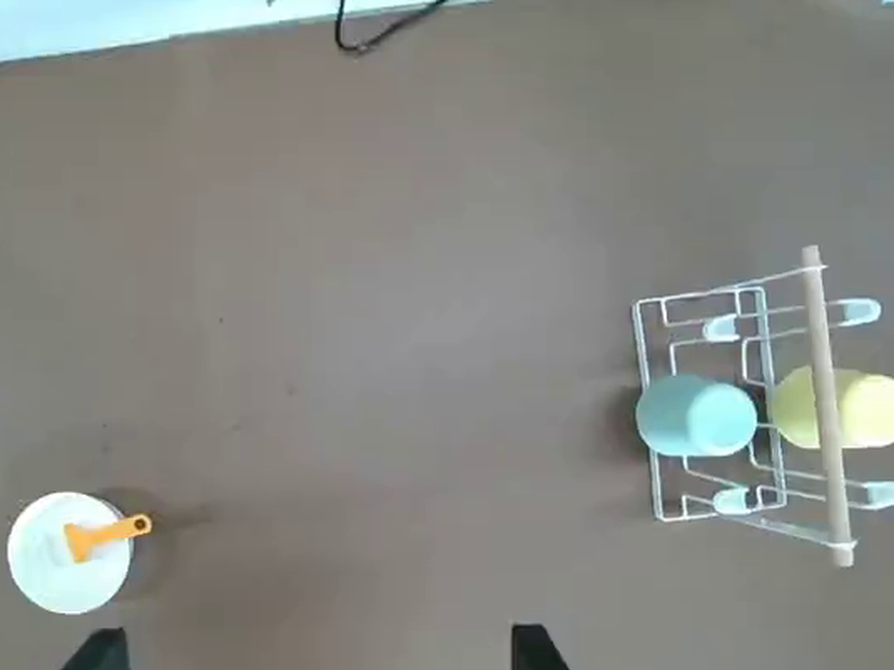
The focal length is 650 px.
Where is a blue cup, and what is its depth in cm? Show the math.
Pixel: (690, 416)
Endpoints: (695, 376), (695, 455)
Apparent span = 455 - 376 = 79 px
Actual span ~ 6.9 cm
Depth = focal length * actual span / apparent span = 650 * 6.9 / 79 = 56.8 cm
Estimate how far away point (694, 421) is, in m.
0.52
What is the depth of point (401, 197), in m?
0.67
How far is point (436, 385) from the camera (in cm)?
67.0
